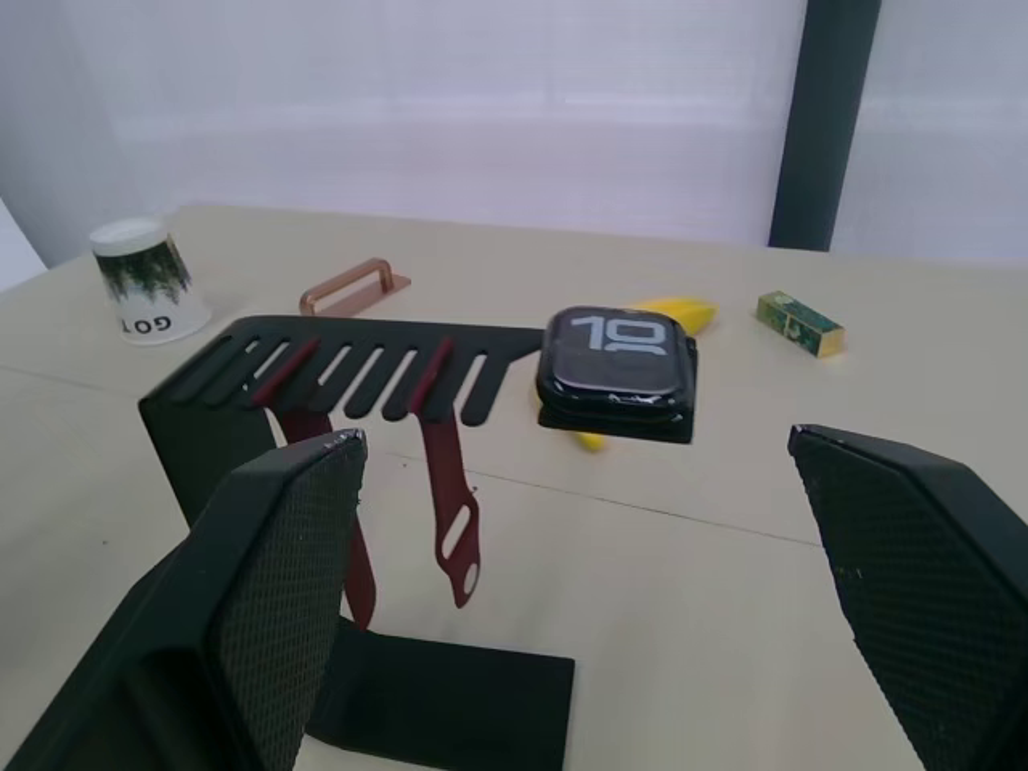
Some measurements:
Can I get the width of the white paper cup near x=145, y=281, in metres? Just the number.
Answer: 0.068
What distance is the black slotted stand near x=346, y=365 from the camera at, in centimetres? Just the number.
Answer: 17.7
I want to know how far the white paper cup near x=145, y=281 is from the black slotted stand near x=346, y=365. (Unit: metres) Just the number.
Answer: 0.437
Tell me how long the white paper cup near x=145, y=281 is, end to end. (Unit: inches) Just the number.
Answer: 4.2
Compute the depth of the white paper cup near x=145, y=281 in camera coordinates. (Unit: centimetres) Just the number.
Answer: 51.9
